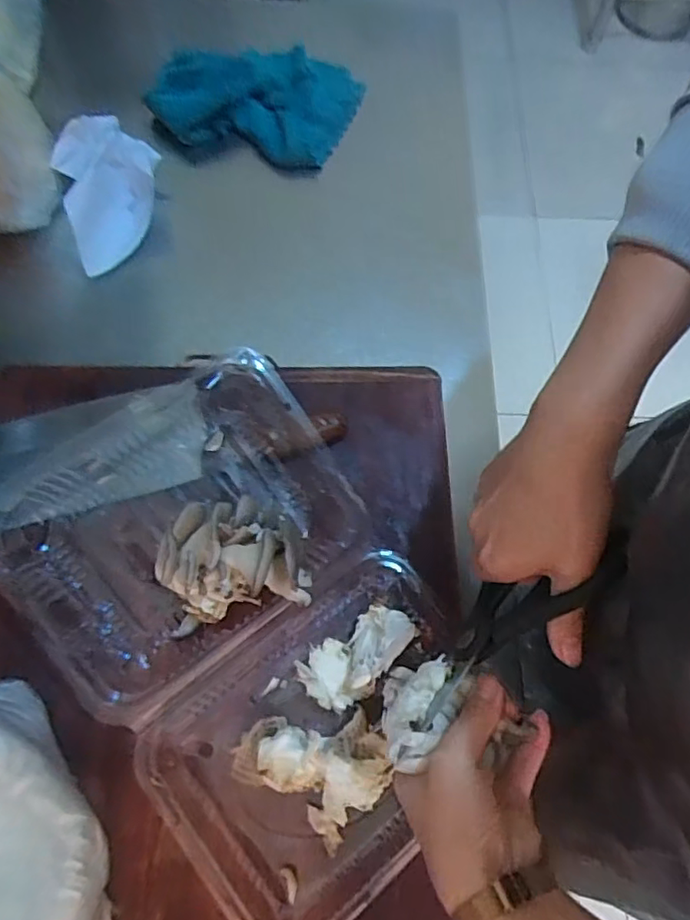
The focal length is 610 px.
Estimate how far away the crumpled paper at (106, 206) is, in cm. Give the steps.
Opposite edges: (103, 115), (103, 276)
Actual size ≈ 15.7 cm
Size in pixels = 276 - 115 = 161 px
Depth = focal length · actual size / size in pixels = 610 · 15.7 / 161 = 59.5 cm
